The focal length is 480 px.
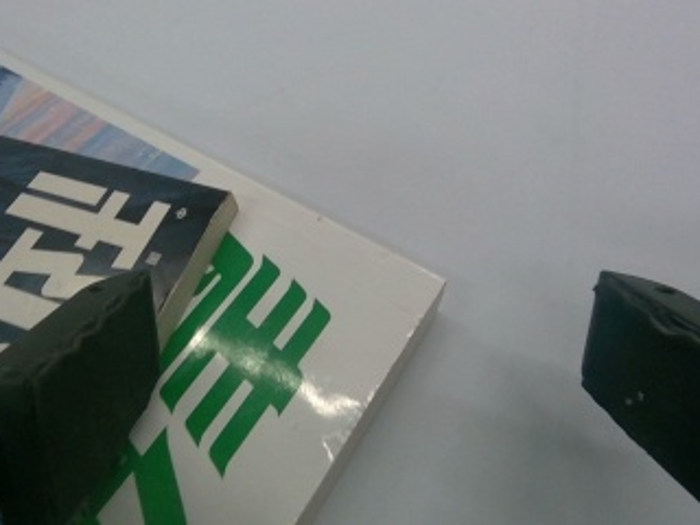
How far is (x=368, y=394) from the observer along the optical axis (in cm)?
9.6

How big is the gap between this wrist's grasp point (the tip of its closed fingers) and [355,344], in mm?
14

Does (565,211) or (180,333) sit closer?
(180,333)

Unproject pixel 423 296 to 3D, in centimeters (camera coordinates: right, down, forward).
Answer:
(1.6, 0.8, 10.8)

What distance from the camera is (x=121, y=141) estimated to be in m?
0.137

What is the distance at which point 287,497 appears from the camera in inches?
3.39

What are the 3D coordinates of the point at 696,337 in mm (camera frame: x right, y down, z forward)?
(49, 11, 70)

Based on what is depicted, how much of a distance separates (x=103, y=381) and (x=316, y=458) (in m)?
0.041

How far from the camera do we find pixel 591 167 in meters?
0.148

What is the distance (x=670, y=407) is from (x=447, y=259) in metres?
0.067

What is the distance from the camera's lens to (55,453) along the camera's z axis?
0.060m

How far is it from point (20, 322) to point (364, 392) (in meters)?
0.075

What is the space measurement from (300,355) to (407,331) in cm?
2.4

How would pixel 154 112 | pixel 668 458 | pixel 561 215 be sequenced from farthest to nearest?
pixel 154 112 → pixel 561 215 → pixel 668 458

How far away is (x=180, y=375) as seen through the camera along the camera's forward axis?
9.9 cm

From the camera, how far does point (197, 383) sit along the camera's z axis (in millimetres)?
98

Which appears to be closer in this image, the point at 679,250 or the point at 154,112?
the point at 679,250

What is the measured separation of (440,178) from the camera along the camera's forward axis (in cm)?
14.8

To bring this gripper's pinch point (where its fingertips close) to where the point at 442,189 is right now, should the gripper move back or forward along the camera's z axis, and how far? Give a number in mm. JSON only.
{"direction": "forward", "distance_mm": 33}

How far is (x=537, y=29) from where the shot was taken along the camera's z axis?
184 millimetres

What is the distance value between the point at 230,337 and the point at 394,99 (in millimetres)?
106

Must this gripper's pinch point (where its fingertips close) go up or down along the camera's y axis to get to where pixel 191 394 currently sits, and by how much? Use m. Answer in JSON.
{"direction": "down", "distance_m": 0.019}

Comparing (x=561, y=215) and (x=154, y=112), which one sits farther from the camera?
(x=154, y=112)

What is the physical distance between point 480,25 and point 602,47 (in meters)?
0.045

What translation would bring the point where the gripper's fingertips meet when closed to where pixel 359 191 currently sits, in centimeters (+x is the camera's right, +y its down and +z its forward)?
(0.0, -3.0, 3.3)

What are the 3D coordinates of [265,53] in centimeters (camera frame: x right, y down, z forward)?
(-3.3, -8.1, 18.3)

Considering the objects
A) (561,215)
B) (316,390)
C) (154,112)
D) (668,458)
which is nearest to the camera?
(668,458)
